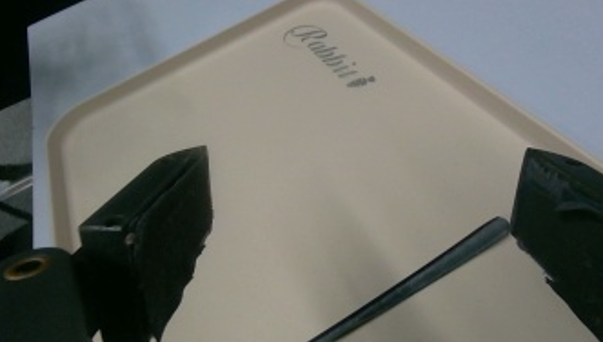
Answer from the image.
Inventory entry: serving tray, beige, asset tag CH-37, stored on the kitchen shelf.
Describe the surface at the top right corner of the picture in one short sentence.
It is a plain, pale white or bluish surface.
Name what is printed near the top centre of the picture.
The word "Rabbit"
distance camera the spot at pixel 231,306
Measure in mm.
202 millimetres
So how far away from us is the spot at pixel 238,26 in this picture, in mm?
337 millimetres
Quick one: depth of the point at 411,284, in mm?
185 millimetres
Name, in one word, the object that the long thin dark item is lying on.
Tray
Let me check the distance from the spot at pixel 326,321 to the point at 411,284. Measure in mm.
43 millimetres
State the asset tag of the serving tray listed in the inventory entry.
The serving tray's asset tag is CH-37.
